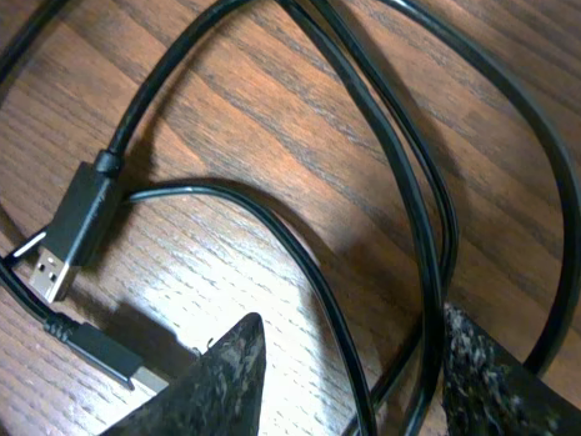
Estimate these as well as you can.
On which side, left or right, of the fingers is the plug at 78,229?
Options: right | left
left
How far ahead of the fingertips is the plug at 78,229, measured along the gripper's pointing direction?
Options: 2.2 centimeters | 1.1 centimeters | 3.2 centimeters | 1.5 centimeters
3.2 centimeters
